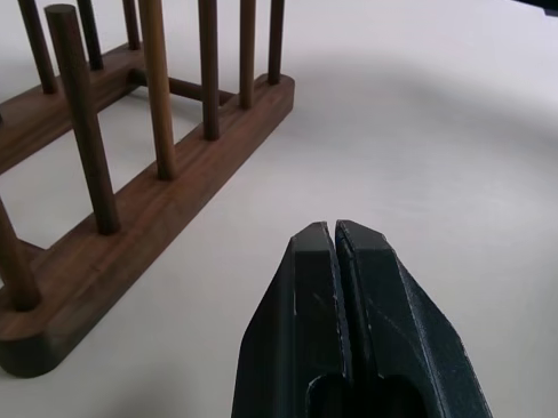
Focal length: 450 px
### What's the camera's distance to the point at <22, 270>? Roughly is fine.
around 13 cm

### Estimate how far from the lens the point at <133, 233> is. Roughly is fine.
around 16 cm

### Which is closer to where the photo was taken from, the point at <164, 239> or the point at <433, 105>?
the point at <164, 239>

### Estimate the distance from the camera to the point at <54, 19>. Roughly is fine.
around 11 cm

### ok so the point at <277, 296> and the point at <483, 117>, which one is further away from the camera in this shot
the point at <483, 117>

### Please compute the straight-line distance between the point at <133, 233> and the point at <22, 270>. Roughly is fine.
around 4 cm

